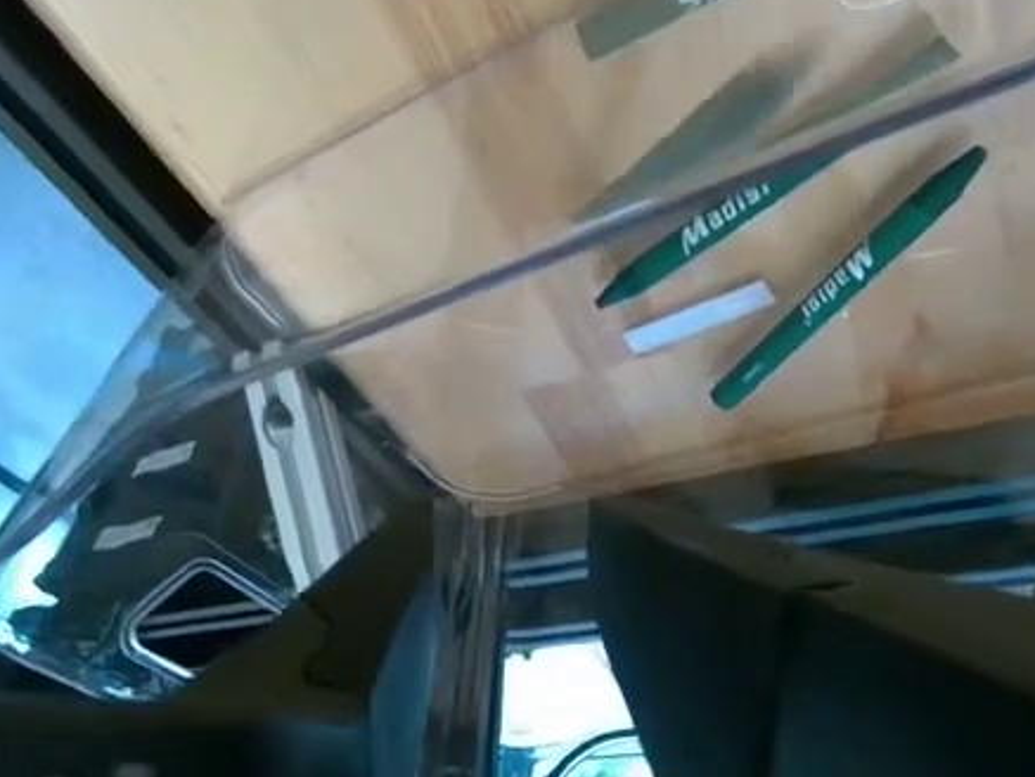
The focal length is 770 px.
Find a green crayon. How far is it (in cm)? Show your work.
Pixel: (891, 238)
Edges: (716, 403), (984, 149)
Size in the image = √((984 − 716)² + (403 − 149)²) = 369 px
Actual size ≈ 8.5 cm
Distance from the camera = focal length × actual size / size in the image = 770 × 8.5 / 369 = 17.7 cm
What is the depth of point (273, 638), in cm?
6.3
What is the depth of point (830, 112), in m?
0.153
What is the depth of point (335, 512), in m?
0.227
